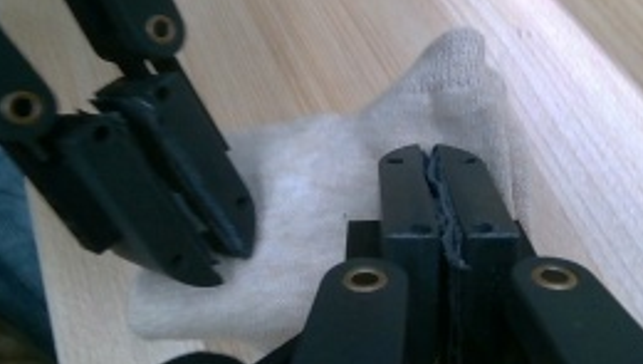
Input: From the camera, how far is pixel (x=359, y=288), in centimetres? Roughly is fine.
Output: roughly 6 cm
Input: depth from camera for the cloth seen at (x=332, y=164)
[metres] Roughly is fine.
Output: roughly 0.10 m
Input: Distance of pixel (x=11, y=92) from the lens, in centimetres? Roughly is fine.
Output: roughly 8 cm
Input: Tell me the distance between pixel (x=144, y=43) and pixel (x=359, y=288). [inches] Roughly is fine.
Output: roughly 2 in
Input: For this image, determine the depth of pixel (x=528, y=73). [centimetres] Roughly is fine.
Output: roughly 15 cm
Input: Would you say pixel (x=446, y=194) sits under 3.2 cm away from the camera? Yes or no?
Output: no
